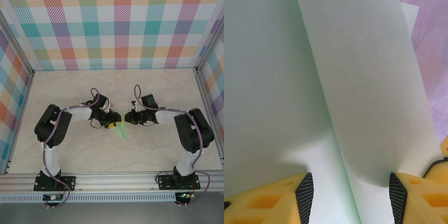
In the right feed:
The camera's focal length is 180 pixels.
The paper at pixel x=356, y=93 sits 5 centimeters from the gripper's fingertips.
